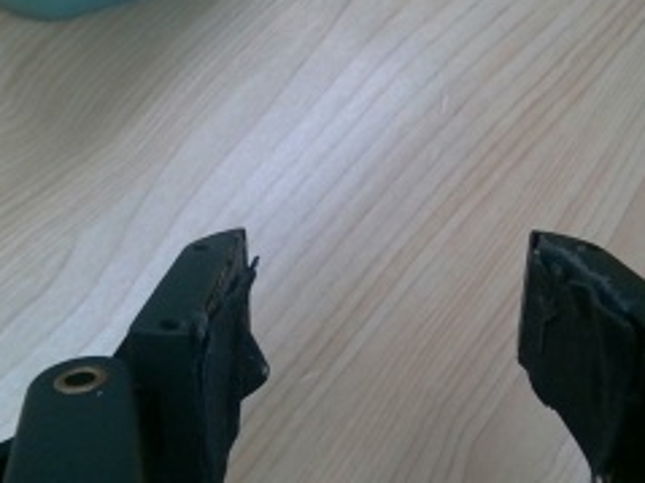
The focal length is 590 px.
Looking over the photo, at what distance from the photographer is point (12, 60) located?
0.174 meters

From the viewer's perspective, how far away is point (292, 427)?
0.153 m

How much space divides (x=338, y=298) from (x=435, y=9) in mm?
108

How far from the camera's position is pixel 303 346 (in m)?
0.161

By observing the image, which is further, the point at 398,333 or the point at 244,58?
the point at 244,58

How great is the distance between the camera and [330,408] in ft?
0.513

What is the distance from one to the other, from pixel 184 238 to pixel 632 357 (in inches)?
4.80

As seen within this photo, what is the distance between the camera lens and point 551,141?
194 millimetres

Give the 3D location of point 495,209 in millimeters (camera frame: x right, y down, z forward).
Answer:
(54, -10, 183)

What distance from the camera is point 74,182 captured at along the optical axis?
0.166 metres

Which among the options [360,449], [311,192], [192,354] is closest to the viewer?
[192,354]

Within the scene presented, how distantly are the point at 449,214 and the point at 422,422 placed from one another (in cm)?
6.3

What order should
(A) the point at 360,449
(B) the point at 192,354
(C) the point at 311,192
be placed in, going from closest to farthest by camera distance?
(B) the point at 192,354, (A) the point at 360,449, (C) the point at 311,192

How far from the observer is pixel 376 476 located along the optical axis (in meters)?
0.153

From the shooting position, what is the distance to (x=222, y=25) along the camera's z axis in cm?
18.8

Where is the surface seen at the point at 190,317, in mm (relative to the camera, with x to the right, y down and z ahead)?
(-17, 10, 77)

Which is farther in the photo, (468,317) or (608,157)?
(608,157)

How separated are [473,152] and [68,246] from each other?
0.124 m

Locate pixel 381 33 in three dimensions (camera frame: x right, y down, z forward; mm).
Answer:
(20, -69, 197)

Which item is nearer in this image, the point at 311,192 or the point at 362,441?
the point at 362,441

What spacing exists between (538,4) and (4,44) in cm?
17.7

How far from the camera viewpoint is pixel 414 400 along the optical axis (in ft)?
0.527

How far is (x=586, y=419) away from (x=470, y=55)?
147 mm
